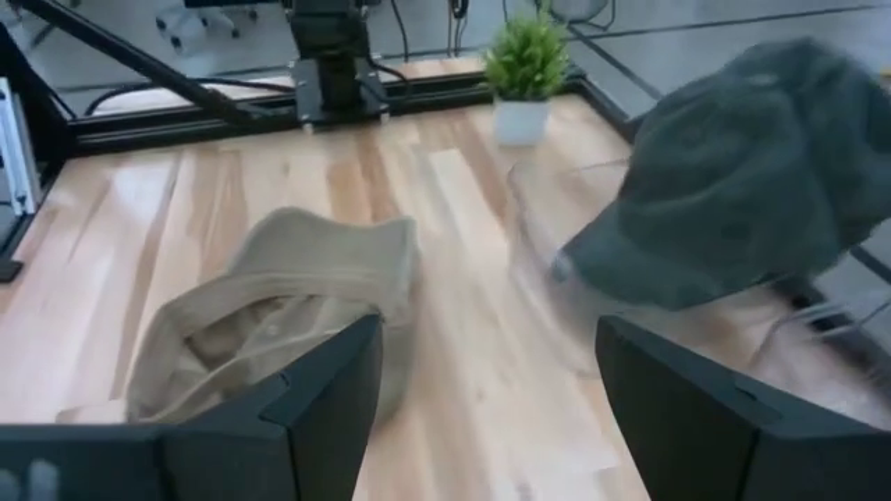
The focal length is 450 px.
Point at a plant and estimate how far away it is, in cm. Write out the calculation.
Location: (526, 57)
Opposite edges: (485, 68), (566, 48)
Size in pixels = sqrt((566 - 485)^2 + (68 - 48)^2) = 83 px
True size: about 9.5 cm
Distance from the camera = focal length * true size / size in pixels = 450 * 9.5 / 83 = 51.5 cm
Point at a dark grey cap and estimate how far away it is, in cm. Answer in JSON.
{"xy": [756, 189], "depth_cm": 27.8}
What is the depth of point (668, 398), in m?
0.076
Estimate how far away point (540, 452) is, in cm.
32.1
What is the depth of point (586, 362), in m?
0.372
